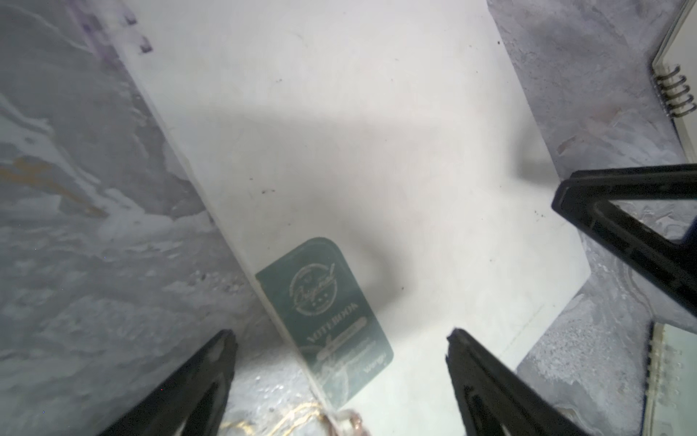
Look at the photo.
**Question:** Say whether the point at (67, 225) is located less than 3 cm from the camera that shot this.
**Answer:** No.

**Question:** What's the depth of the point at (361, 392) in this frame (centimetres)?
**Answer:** 11.5 cm.

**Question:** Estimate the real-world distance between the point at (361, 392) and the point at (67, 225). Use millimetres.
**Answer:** 130 mm.

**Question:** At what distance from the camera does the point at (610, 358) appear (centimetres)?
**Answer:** 18.4 cm.

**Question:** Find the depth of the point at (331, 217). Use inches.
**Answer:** 4.4 in.

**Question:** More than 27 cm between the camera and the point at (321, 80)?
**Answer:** No.

